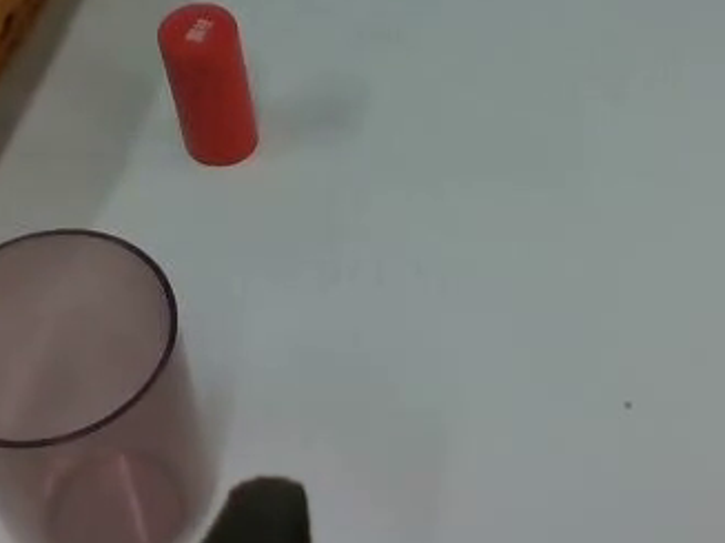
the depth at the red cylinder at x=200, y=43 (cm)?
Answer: about 47.7 cm
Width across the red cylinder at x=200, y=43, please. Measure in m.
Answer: about 0.027 m
